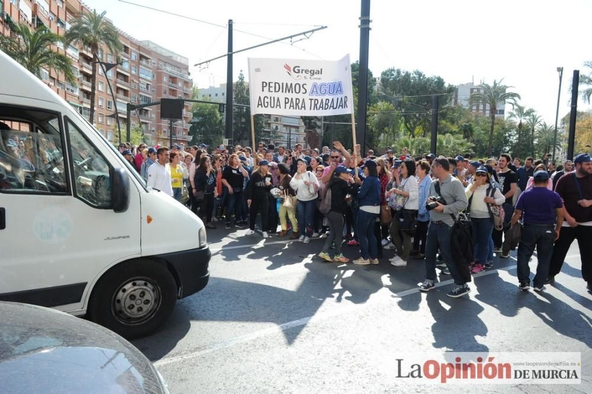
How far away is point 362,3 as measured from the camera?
952 centimetres

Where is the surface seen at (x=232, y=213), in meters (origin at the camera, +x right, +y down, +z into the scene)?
(-1.75, 0.45, 12.15)

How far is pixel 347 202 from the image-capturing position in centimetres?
872

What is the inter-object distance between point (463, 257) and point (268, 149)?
8.39 meters

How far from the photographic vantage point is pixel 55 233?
3729mm

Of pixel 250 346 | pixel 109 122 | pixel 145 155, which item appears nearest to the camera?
pixel 250 346

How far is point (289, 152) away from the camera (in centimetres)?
1440

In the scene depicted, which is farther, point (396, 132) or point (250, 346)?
point (396, 132)

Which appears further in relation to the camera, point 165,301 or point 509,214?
point 509,214

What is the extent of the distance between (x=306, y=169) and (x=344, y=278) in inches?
155

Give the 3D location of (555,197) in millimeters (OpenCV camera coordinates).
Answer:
(3577, 4, 6055)

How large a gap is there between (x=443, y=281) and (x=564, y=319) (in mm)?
1839

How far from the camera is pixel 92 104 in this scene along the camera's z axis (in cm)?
3484

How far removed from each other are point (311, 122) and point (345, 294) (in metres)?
56.9

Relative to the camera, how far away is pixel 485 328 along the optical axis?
4723 mm

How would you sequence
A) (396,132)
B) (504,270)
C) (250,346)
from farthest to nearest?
(396,132), (504,270), (250,346)

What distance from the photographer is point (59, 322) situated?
2.09 metres

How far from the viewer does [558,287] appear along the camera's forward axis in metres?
6.46

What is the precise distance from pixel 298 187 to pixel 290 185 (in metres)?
0.25

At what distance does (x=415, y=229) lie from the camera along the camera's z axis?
7641 millimetres

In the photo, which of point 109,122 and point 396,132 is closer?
point 396,132

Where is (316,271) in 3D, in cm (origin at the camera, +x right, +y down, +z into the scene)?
(32, 119, 696)

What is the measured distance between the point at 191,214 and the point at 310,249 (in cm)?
440
